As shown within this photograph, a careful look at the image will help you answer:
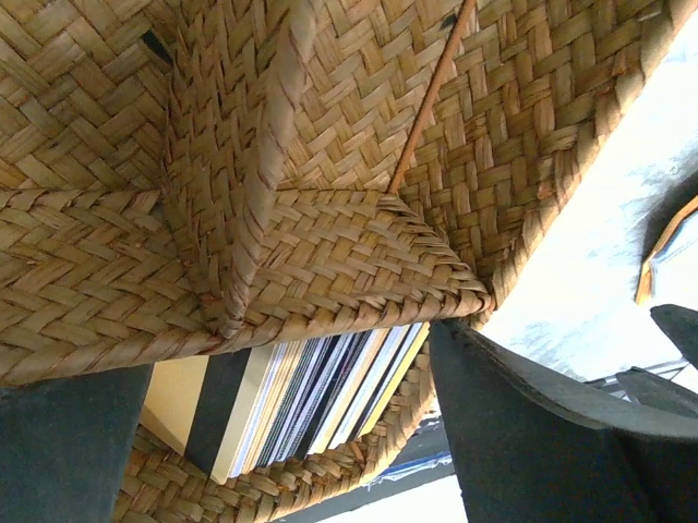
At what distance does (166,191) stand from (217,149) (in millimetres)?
37

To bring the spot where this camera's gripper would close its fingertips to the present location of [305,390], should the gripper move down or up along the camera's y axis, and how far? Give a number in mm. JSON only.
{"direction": "down", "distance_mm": 23}

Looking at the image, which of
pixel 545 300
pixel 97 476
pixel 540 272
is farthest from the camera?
pixel 545 300

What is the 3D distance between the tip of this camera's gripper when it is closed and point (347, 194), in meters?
0.045

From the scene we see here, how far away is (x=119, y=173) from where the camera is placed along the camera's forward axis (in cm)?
12.1

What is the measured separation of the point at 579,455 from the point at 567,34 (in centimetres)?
9.5

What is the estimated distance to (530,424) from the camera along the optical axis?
0.082 meters

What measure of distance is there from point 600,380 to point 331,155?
0.511 metres

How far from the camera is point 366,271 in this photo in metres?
0.128

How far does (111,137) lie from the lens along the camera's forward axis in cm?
11.5

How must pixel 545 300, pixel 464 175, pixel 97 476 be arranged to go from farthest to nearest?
pixel 545 300 > pixel 464 175 > pixel 97 476

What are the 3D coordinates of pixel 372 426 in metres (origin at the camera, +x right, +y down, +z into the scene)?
(0.009, 0.067, 0.190)

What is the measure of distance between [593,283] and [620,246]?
33 mm

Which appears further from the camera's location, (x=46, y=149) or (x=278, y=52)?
(x=46, y=149)

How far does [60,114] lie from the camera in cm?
10.6

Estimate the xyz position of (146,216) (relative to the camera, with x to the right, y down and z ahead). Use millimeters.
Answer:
(-53, -12, 119)

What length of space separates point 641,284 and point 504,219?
1.045ft

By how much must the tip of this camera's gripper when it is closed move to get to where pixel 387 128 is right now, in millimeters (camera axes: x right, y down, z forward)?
(31, -61, 4)

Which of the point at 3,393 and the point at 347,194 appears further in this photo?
the point at 347,194

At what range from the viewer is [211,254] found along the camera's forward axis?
0.315ft

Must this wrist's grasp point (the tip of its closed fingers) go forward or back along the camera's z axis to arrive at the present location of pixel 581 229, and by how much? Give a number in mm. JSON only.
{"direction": "forward", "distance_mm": 130}

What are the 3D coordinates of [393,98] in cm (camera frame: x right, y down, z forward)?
(1.3, -5.0, 14.6)

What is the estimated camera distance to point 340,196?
0.154 m

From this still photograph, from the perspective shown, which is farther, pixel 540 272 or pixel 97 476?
pixel 540 272

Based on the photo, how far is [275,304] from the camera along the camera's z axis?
10.9 cm

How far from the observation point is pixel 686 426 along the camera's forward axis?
2.61 inches

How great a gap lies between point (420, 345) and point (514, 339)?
0.638ft
